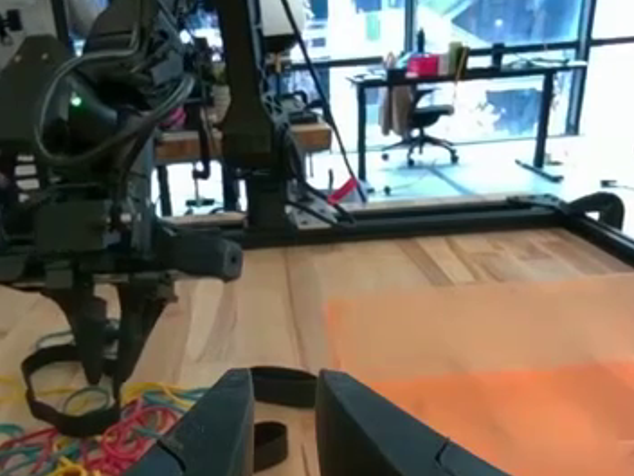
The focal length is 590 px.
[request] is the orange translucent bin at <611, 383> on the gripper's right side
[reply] yes
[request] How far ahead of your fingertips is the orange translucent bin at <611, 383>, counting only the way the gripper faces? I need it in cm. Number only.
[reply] 26.6
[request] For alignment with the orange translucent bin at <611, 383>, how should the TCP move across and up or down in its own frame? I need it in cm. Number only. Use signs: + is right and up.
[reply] 24.9, -14.2
